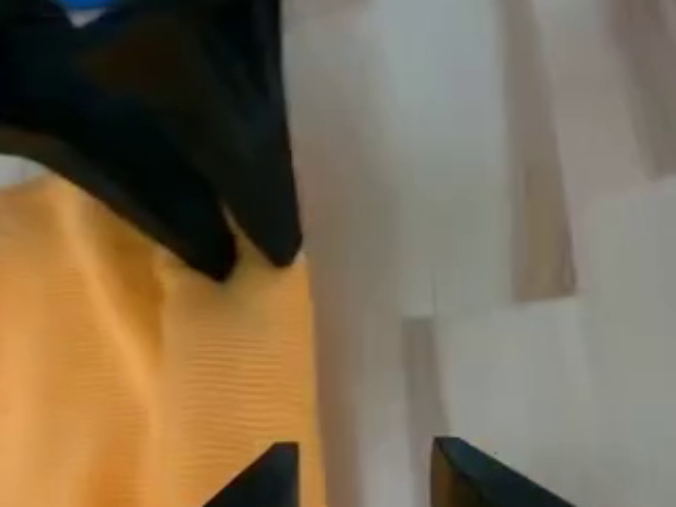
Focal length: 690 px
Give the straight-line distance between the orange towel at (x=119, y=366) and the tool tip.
0.121 m

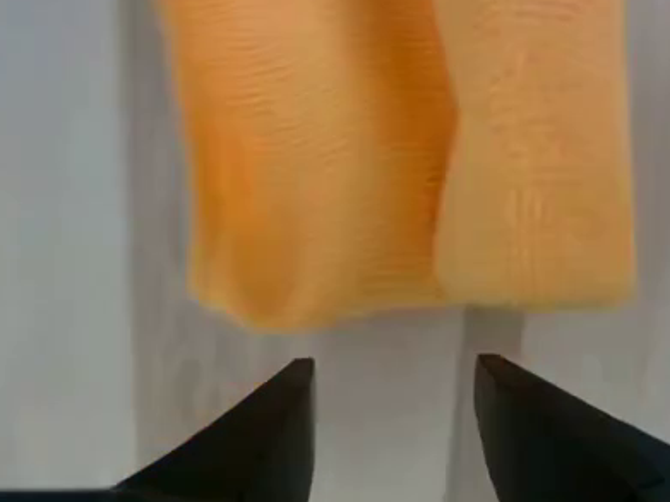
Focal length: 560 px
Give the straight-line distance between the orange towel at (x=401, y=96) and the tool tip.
0.060 m

